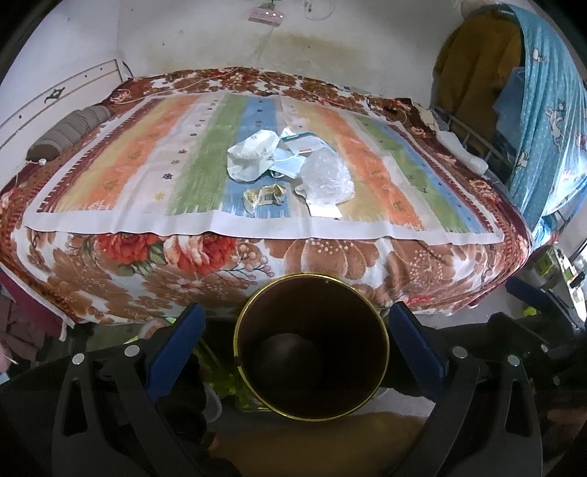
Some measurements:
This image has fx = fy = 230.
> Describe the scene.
A bed with a floral cover and a striped, multicoloured sheet stands against a pale wall, with a few crumpled wrappers and bags near its front edge. A dark round bin with a yellowish rim is in front of the bed, between the gripper's dark fingers. Fabrics hang on the right, and a grey cushion lies on the left side of the bed.
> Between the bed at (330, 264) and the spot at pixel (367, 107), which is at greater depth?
The spot at pixel (367, 107)
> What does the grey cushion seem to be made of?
Fabric
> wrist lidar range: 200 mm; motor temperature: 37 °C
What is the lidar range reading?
The wrist lidar range reads 200 mm.
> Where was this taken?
In a bedroom
